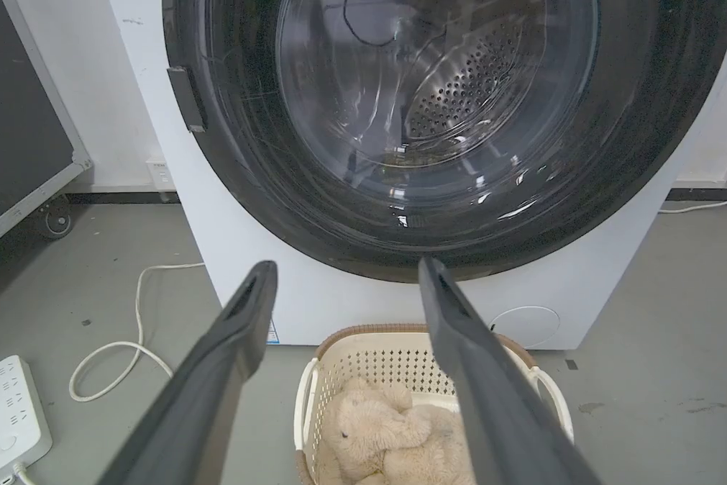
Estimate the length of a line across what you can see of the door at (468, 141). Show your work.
Physical size ≈ 47.0 cm
Opposite edges: (197, 141), (679, 141)
Size in pixels = 679 − 197 = 482 px
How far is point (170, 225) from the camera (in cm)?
102.0
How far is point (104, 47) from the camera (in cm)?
83.9
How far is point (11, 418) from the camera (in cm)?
55.1
